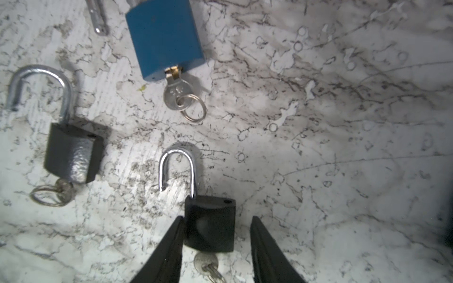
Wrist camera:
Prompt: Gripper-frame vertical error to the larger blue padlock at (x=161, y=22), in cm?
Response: 10.0 cm up

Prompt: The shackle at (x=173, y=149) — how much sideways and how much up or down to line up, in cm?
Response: 2.8 cm to the left, then 3.5 cm up

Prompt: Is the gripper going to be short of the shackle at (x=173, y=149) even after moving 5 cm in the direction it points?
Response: no

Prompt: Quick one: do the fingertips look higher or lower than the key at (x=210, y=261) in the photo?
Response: higher

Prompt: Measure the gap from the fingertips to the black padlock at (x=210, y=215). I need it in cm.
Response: about 0.8 cm

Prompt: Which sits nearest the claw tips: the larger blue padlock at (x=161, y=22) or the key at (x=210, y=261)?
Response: the key

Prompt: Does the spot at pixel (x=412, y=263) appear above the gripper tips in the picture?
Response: no

